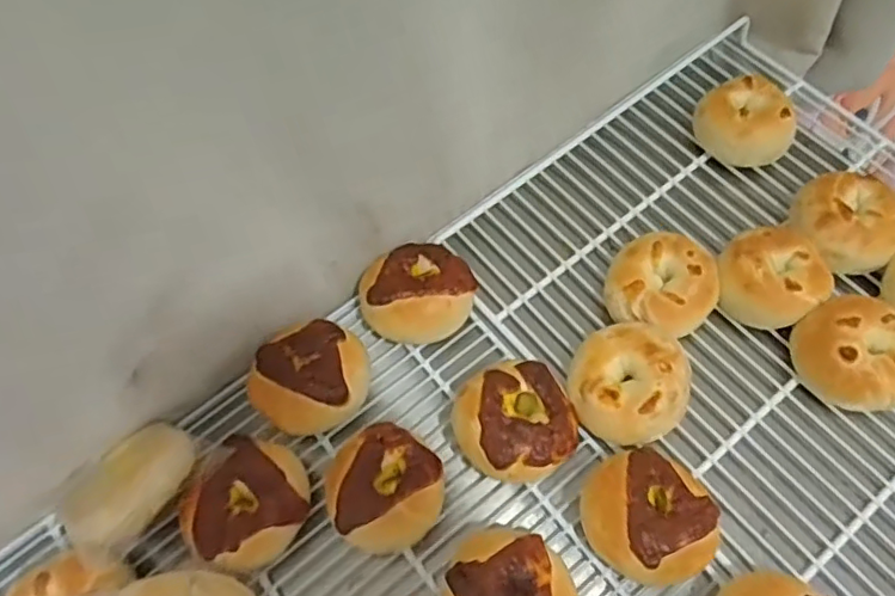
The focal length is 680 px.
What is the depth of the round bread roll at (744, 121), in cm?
76.0
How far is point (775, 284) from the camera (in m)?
0.65
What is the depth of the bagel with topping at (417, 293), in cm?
67.8
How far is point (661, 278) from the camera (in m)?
0.65
